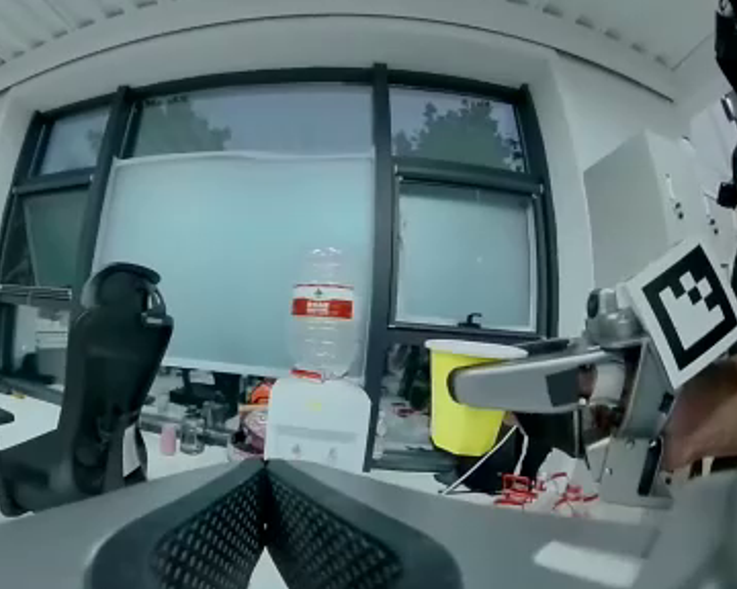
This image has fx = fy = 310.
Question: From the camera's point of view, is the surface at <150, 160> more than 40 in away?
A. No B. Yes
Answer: B

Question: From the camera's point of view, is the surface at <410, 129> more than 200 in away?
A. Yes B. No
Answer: B

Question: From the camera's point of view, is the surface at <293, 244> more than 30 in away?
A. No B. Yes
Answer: B

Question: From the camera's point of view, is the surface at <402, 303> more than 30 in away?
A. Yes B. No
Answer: A

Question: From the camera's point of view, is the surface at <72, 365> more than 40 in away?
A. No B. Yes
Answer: A

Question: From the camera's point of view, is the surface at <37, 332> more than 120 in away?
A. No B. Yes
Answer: A

